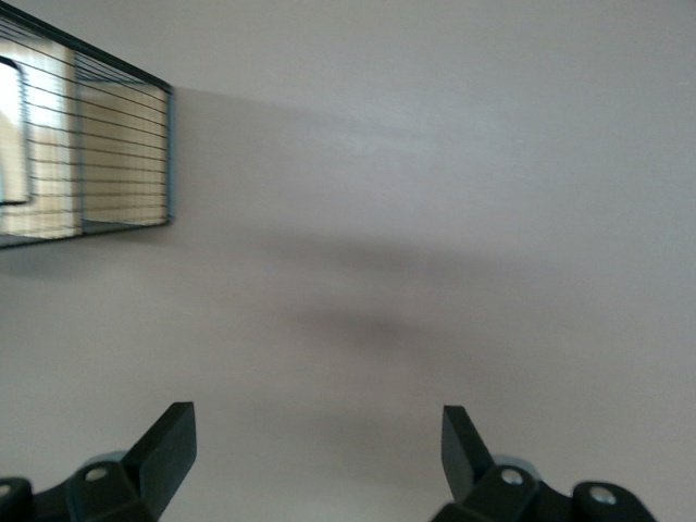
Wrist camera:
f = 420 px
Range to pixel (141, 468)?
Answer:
11.3 cm.
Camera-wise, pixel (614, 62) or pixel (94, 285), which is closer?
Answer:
Pixel (614, 62).
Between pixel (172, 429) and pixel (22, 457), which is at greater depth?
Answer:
Pixel (22, 457).
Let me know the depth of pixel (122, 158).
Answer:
46.4 cm.
